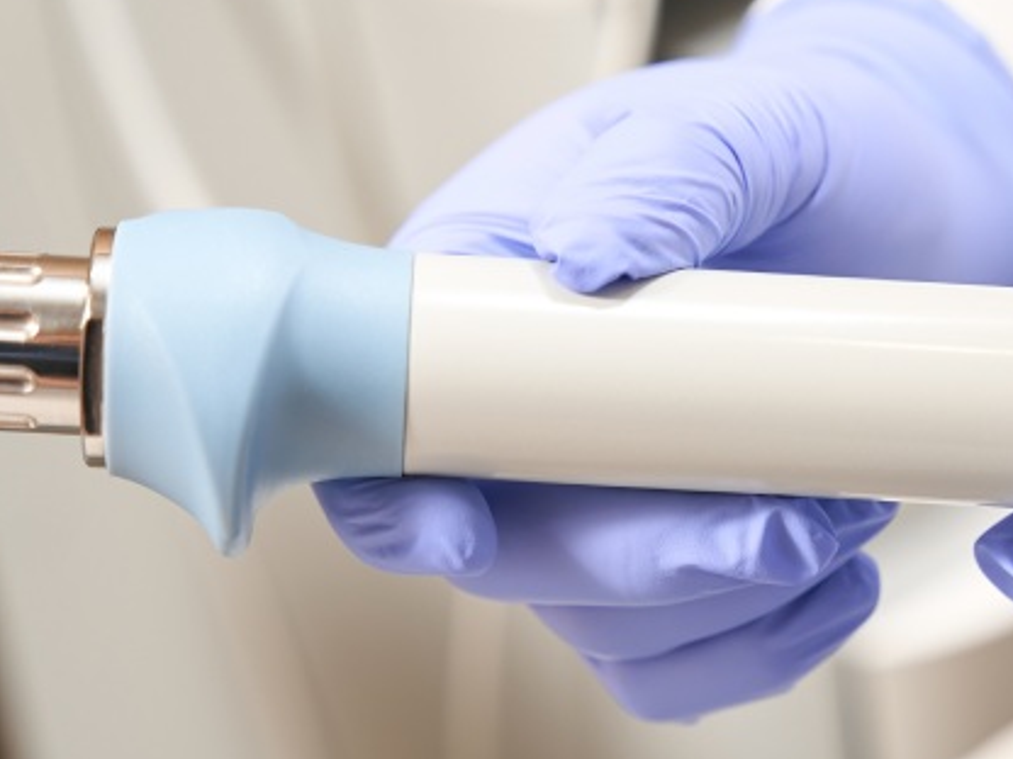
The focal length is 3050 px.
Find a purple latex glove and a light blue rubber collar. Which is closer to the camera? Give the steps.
Purple latex glove: pixel (763, 195), depth ≈ 43.1 cm
Light blue rubber collar: pixel (252, 358), depth ≈ 36.7 cm
Compare the depths: 36.7 < 43.1
Closer: light blue rubber collar
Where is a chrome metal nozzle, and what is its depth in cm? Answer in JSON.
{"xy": [23, 341], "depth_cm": 36.5}
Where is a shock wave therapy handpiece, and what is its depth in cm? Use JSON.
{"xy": [756, 383], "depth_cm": 38.4}
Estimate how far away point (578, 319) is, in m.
0.38
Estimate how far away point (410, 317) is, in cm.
37.9
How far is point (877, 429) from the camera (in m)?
0.39
